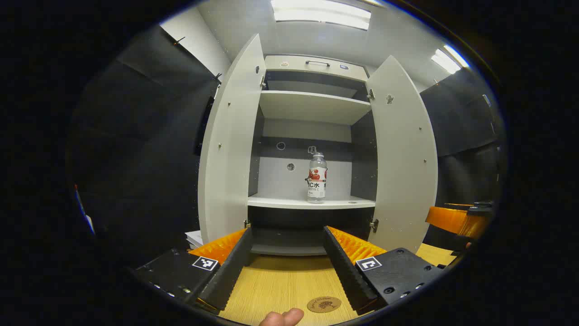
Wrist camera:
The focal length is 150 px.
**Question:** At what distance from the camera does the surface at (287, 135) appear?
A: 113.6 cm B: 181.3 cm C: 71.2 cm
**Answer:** C

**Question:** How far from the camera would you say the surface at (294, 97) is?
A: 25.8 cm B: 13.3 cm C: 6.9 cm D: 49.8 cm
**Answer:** D

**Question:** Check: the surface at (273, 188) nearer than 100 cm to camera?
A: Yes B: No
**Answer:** A

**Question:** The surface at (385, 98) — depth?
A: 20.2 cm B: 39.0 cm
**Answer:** B

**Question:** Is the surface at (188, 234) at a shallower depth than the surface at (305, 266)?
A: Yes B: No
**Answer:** A

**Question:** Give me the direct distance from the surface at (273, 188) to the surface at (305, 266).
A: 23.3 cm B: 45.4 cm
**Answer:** B

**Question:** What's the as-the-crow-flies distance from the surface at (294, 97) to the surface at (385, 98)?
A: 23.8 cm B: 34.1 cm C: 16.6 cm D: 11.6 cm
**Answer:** B

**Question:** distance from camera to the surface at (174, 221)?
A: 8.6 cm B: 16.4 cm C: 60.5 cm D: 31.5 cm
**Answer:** C

